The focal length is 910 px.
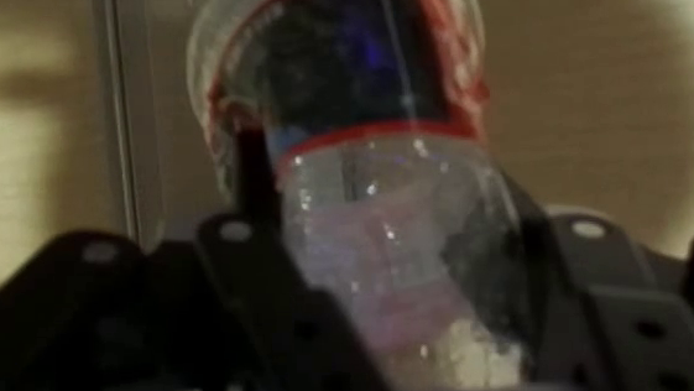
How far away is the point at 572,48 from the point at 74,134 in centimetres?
18.7

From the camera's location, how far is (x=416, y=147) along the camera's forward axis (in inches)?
5.79

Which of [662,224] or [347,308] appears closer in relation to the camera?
[347,308]

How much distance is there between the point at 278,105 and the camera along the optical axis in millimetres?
155

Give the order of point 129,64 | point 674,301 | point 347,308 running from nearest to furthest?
point 674,301 → point 347,308 → point 129,64

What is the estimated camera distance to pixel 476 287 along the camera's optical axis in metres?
0.14

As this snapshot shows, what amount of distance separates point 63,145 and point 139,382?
0.25m

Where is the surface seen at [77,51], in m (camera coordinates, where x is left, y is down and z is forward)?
(0.104, -0.056, 0.338)

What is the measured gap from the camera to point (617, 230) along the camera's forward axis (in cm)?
13.7

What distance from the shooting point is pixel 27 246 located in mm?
369

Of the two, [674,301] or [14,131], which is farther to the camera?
[14,131]

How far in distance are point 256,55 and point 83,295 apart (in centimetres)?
6.7

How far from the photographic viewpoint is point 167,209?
0.35 m

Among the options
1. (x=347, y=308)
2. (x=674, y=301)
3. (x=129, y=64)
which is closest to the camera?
(x=674, y=301)

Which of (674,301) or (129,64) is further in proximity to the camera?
(129,64)

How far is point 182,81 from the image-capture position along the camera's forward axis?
0.34 meters

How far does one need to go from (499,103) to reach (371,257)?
0.656ft

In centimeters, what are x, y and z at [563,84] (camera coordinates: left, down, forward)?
(-7.3, -3.9, 32.5)

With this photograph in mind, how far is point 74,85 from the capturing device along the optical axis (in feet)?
1.13

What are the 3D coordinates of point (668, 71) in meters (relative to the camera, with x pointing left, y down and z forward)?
(-0.105, -0.042, 0.321)

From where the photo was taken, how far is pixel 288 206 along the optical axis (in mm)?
145

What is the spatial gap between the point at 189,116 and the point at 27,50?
0.07 m
